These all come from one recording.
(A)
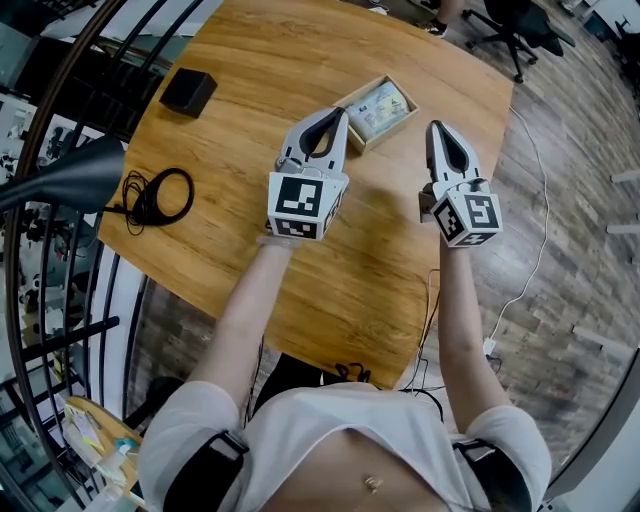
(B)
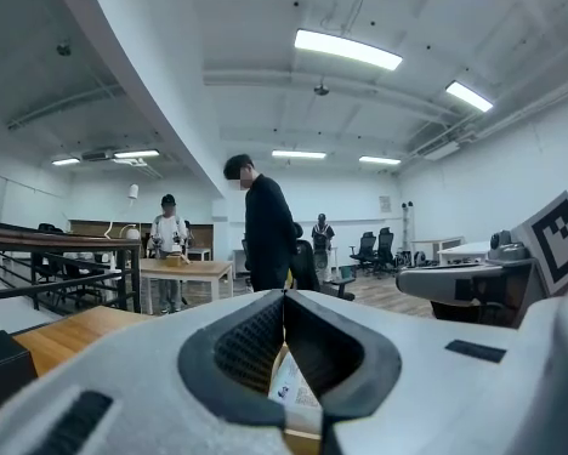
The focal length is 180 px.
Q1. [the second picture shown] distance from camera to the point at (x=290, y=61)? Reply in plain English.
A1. 2.12 m from the camera.

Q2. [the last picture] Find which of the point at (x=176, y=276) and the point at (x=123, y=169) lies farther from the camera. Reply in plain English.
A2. Farther: the point at (x=123, y=169)

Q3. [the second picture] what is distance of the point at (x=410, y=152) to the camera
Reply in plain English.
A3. 4.32 m, roughly.

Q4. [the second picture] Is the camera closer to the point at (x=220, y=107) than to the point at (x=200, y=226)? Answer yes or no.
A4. Yes.

